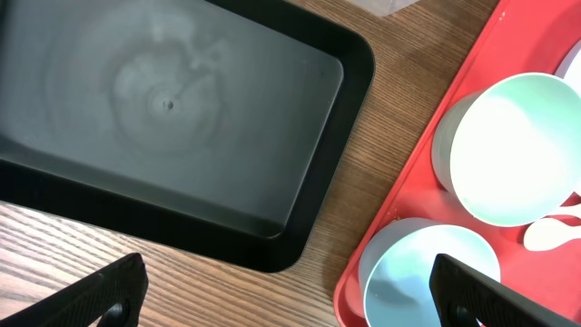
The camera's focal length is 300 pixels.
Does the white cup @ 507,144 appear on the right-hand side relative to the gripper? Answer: yes
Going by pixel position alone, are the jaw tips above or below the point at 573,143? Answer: below
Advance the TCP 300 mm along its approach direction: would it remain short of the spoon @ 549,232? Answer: no
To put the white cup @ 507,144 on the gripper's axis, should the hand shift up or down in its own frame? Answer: down
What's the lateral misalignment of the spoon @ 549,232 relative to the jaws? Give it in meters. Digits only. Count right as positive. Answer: 0.257
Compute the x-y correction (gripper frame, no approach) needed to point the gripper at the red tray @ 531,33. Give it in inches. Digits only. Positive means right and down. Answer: 8.3, -2.5
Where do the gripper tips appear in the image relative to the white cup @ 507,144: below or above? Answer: below
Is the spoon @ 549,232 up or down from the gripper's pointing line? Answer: down
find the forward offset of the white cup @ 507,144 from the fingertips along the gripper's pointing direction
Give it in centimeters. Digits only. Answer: 17.7
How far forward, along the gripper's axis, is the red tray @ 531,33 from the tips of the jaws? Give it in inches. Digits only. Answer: 8.2
